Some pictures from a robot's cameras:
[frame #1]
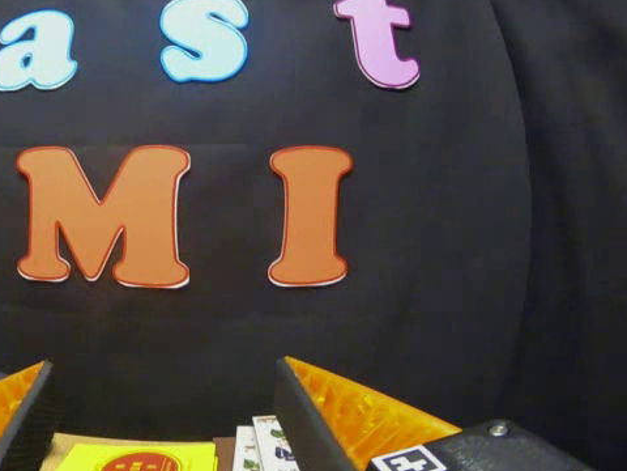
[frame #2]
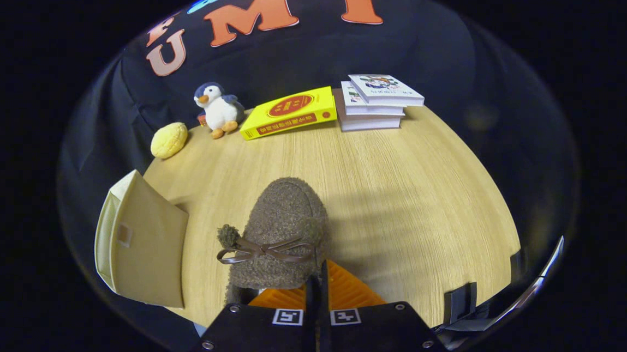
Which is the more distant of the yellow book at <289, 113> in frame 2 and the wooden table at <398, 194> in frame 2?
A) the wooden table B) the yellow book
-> B) the yellow book
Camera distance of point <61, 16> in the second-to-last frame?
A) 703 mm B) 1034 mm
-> A) 703 mm
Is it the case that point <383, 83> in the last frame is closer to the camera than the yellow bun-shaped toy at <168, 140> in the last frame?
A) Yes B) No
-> A) Yes
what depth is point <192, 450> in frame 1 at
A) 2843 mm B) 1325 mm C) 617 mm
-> C) 617 mm
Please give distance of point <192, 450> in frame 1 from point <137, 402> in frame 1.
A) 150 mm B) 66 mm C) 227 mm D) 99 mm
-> C) 227 mm
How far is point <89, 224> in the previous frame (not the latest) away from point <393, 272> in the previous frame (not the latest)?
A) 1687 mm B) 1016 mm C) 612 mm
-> C) 612 mm
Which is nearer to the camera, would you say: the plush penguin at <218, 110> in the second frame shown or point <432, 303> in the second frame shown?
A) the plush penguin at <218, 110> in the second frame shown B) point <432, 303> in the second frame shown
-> B) point <432, 303> in the second frame shown
